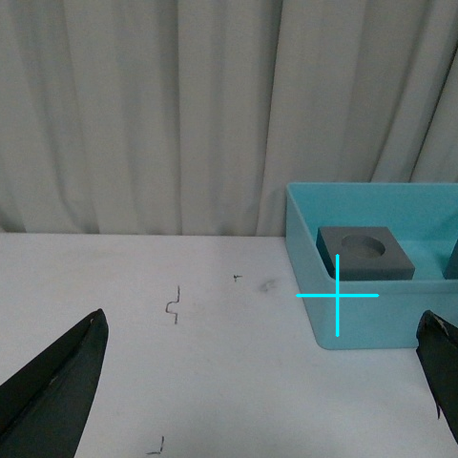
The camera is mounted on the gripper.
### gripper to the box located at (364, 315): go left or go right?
right

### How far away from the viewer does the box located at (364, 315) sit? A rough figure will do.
389 mm

